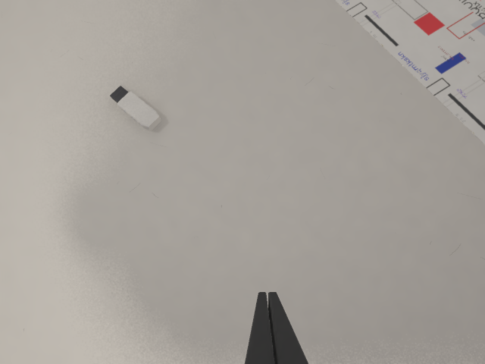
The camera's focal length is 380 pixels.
Distance the end effector must still advance to come level with the USB stick? Answer in millimetres. Digits only. -> 149
Tell me whether the USB stick is left or right of the end effector. -> left
In the tool frame, what's the up-or-down component of the offset to the USB stick from the tool axis? Answer in millimetres. -> up by 71
How much more must the gripper move forward for its fingers to be level with the point at (45,260)? Answer in millimetres. Digits only. -> 93
How far away from the fingertips is the point at (298,227)? Answer in millimetres. Digits only. -> 87
From the wrist camera view, is the point at (45,260) on the gripper's left side? True or false? -> True.
